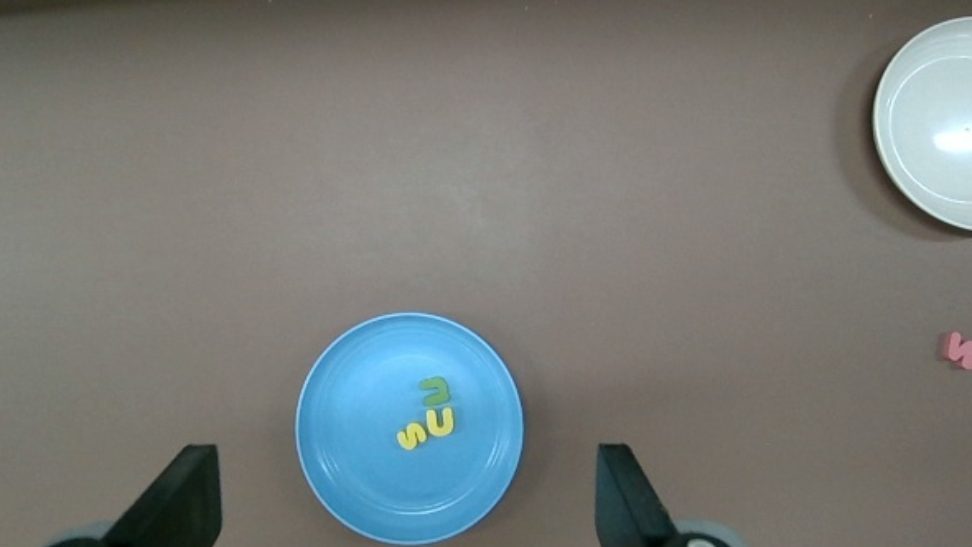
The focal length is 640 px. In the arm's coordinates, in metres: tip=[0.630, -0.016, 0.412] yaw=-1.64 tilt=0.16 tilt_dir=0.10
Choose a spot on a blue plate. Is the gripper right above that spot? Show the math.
Blue plate: at (409, 406)
Where the gripper would land: (454, 314)
Offset right in the picture ≈ -0.042 m
Offset up in the picture ≈ -0.080 m
Picture right, in the arm's axes = (cos(yaw), sin(yaw)) = (cos(-1.64), sin(-1.64)) = (-0.069, -0.998)
Picture up, in the arm's axes = (-sin(yaw), cos(yaw)) = (0.998, -0.069)
Move = offset right × picture right + offset up × picture up = -0.042 × (-0.069, -0.998) + (-0.080) × (0.998, -0.069) = (-0.077, 0.047) m
Goal = tip + move = (0.630, -0.016) + (-0.077, 0.047) = (0.553, 0.031) m
Distance to move = √((-0.077)² + 0.047²) = 0.090 m
Lined up (within 0.02 m)? 0.090 ≥ 0.02, so no
